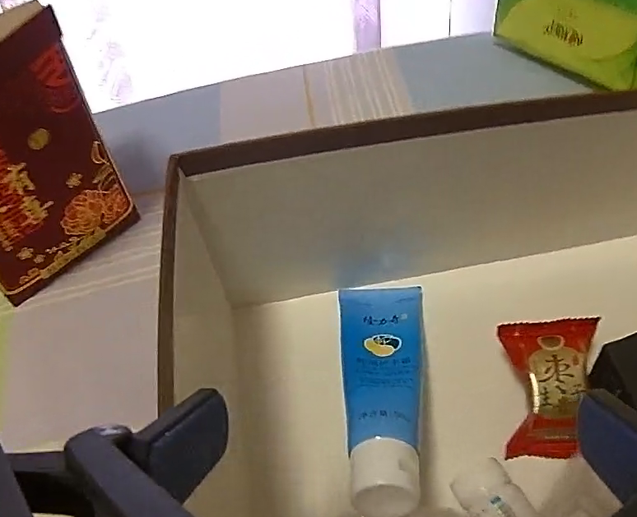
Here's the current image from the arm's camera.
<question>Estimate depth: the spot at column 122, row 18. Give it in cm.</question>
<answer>~121.4 centimetres.</answer>
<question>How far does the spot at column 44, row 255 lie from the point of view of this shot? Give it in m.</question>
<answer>~0.352 metres.</answer>
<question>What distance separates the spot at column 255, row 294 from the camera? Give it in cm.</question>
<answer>~33.6 centimetres.</answer>
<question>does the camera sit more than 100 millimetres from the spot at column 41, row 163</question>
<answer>Yes.</answer>
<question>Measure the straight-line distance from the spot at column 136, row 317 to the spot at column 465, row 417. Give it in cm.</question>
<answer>~19.4 centimetres.</answer>
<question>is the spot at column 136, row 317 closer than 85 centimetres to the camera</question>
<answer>Yes.</answer>
